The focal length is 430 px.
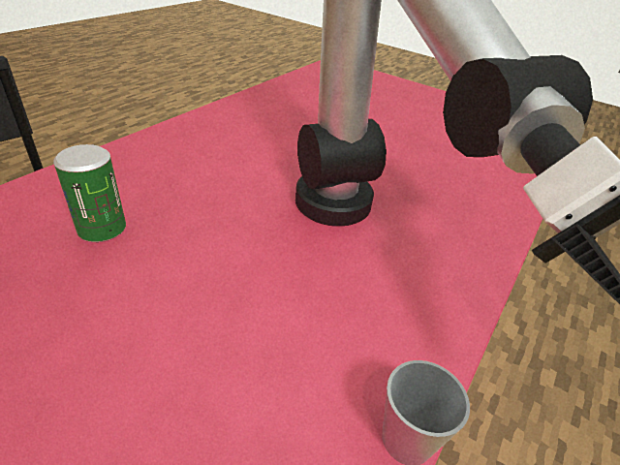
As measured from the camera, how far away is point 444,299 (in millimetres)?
576

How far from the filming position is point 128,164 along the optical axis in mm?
770

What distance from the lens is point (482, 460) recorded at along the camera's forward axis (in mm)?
1293

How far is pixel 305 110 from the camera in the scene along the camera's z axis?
1.015m

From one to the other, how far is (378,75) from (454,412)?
42.11 inches

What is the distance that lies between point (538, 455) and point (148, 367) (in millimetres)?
1336

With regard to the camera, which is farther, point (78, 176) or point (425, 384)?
point (78, 176)

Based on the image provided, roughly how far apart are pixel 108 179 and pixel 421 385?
454 millimetres

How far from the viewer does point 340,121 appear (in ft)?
1.975

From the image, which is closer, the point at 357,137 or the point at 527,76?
the point at 527,76

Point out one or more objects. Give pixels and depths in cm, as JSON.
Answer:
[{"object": "can", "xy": [91, 192], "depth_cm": 55.2}, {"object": "cup", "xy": [424, 409], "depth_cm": 42.5}]

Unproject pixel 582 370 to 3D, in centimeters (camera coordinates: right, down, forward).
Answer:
(99.9, 50.6, 157.8)

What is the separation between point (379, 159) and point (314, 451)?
0.405 m

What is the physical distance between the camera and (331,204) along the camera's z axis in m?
0.664

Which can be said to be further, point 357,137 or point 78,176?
point 357,137

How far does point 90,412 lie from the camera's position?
0.419 meters

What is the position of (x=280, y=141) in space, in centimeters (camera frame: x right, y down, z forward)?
(-6.1, -18.6, 88.4)

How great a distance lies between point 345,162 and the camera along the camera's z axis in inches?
24.44
